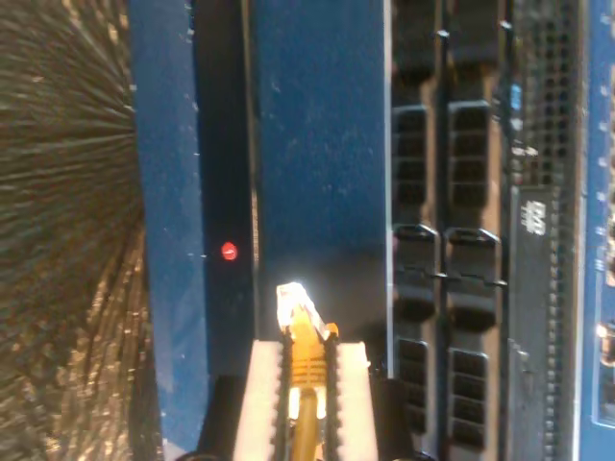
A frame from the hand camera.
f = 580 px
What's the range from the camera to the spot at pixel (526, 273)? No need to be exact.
10 inches.
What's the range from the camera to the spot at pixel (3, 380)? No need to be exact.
9 inches.
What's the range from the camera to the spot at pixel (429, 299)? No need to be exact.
11 inches.
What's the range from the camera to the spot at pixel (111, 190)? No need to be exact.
11 inches.
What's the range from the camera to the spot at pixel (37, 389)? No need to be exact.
10 inches.
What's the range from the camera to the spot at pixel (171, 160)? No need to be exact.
14 inches.
